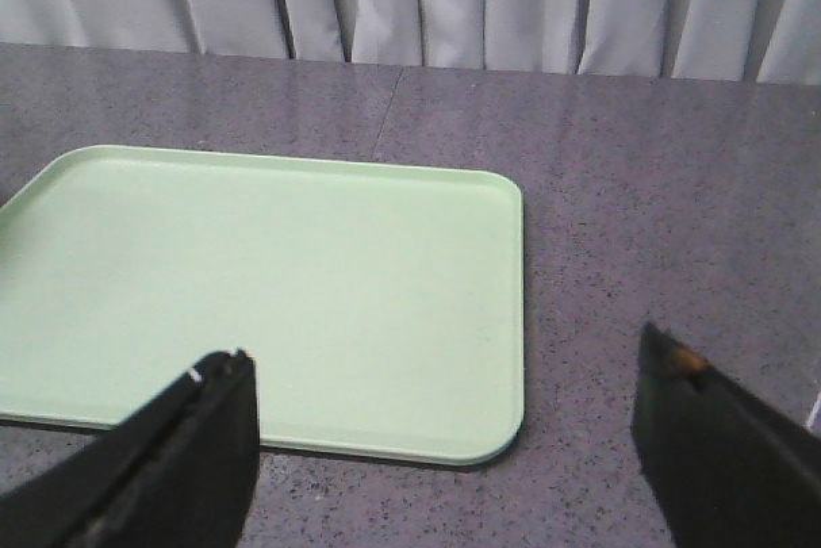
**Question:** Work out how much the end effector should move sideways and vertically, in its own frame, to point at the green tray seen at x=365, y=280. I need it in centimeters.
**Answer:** 4.7 cm left, then 12.7 cm down.

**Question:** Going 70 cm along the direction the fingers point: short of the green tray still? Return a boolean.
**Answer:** False

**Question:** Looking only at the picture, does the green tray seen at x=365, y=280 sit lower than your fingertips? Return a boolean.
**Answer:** False.

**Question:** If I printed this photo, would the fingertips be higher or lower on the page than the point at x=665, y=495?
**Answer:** Higher.

